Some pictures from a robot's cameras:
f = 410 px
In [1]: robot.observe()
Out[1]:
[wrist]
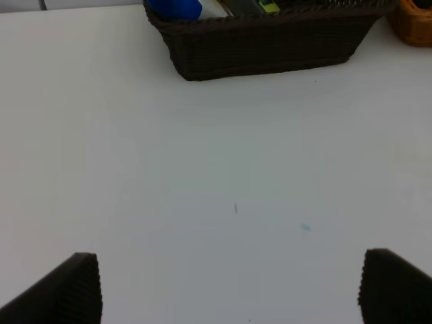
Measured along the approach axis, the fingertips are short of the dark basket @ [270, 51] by 42.3 centimeters.
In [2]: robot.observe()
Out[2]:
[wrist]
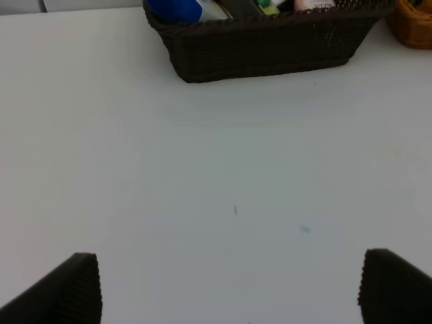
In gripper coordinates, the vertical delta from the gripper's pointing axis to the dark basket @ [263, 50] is 0.6 centimeters up.
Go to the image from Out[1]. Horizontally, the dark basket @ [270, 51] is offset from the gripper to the right.
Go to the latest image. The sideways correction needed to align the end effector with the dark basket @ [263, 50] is 5.3 centimeters to the right.
